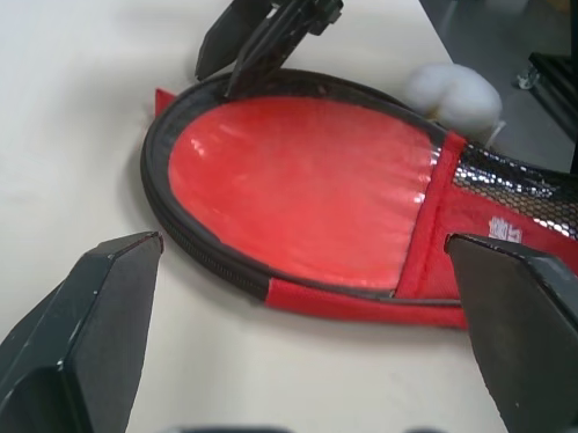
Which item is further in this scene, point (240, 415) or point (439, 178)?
point (439, 178)

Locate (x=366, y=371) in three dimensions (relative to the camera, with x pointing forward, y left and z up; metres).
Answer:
(0.187, -0.031, -0.063)

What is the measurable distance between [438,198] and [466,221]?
0.066ft

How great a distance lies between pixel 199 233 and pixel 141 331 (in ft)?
0.378

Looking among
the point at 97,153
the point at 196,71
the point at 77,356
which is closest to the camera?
the point at 77,356

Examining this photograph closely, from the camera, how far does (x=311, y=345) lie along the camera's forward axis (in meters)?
0.189

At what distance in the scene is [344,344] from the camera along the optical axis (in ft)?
0.636

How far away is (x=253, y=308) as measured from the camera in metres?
0.196

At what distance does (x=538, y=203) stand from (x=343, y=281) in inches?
5.30

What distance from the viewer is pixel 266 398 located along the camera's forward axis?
168 millimetres

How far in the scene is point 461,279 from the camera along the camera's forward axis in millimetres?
100

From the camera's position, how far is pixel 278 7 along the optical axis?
28.2 centimetres

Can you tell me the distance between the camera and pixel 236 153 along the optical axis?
255 mm

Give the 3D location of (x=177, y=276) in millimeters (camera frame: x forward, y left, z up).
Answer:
(198, 49, -26)

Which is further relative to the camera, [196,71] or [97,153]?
[196,71]

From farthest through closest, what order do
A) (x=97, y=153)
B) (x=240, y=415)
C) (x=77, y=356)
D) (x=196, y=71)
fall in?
1. (x=196, y=71)
2. (x=97, y=153)
3. (x=240, y=415)
4. (x=77, y=356)

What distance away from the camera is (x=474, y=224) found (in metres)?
0.250

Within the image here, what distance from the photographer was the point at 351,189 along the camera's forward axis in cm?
25.8

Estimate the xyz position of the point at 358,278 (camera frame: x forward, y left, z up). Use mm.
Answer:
(210, -31, -28)

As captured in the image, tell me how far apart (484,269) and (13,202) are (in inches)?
7.95

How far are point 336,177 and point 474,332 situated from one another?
17.6cm

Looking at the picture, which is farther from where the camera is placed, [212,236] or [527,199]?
[527,199]

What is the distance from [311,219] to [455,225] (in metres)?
0.078
